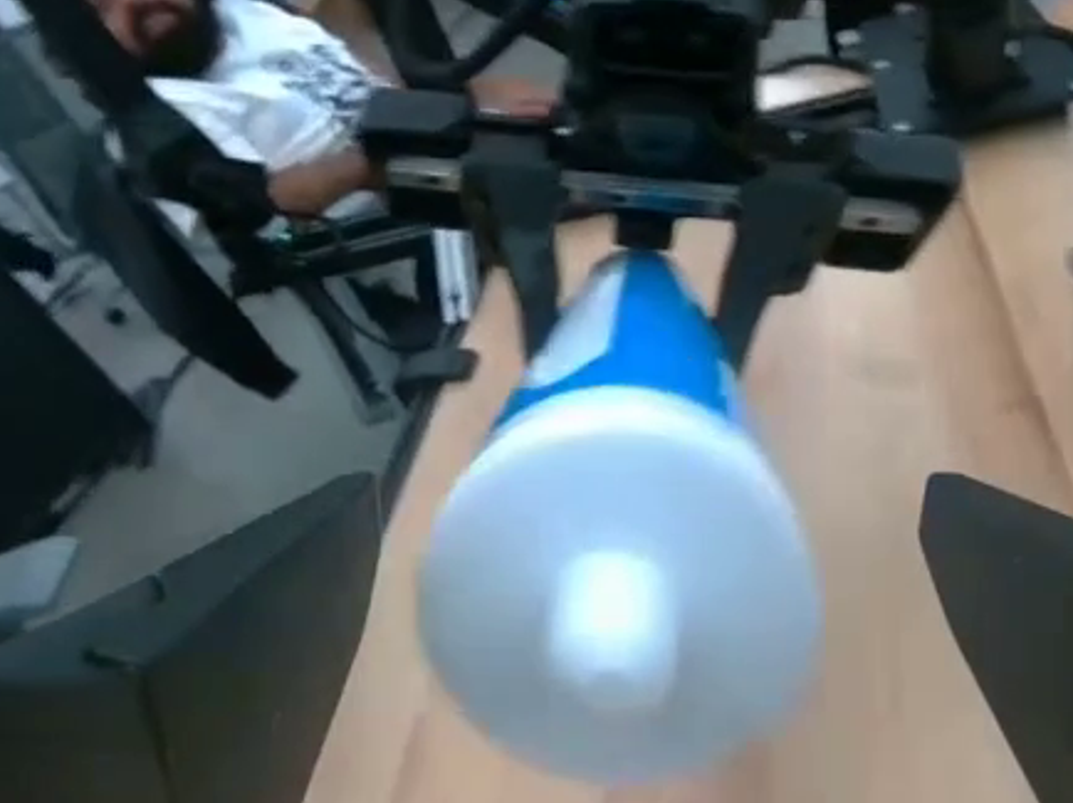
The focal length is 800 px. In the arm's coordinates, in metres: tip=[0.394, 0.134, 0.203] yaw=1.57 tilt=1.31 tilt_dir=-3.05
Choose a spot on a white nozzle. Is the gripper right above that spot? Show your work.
White nozzle: pixel (614, 616)
Where the gripper would land: (656, 506)
Offset right in the image ≈ -0.004 m
Offset up in the image ≈ -0.024 m
Image right, in the arm's axes = (cos(yaw), sin(yaw)) = (cos(1.57), sin(1.57)) = (0.001, 1.000)
Image up, in the arm's axes = (-sin(yaw), cos(yaw)) = (-1.000, 0.001)
Move = offset right × image right + offset up × image up = -0.004 × (0.001, 1.000) + (-0.024) × (-1.000, 0.001) = (0.024, -0.004) m
Goal = tip + move = (0.394, 0.134) + (0.024, -0.004) = (0.418, 0.130) m
Length of the move = √(0.024² + (-0.004)²) = 0.024 m
Lined up (within 0.02 m)? 0.024 ≥ 0.02, so no
